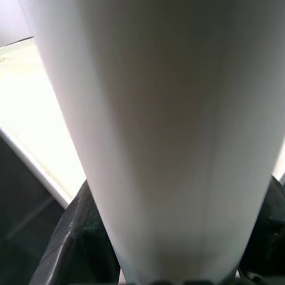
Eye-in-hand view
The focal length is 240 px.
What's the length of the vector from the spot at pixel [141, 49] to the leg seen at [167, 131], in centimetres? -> 1.6 cm.
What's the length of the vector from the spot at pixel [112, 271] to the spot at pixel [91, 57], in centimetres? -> 5.6 cm.
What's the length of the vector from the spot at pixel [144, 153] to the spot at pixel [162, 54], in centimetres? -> 2.0 cm.
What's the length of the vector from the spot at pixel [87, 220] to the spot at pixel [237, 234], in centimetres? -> 3.7 cm.
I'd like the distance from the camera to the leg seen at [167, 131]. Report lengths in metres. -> 0.046 m.
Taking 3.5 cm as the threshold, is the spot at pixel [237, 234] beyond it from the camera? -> Yep.
